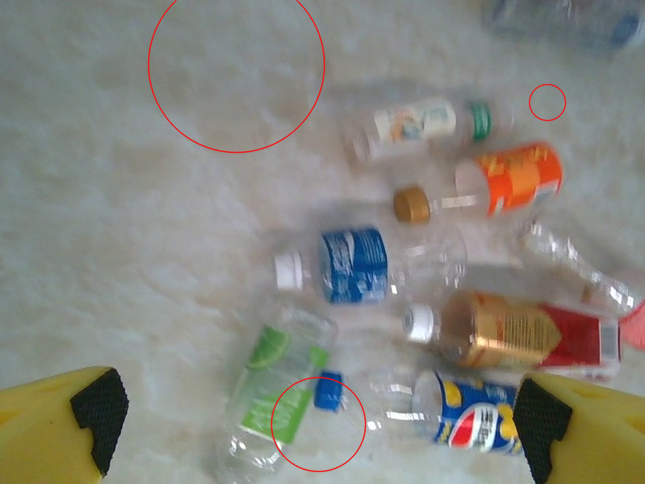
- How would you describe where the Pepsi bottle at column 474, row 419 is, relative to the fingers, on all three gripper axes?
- 4.8 in to the right; 7.3 in down; 5.8 in forward
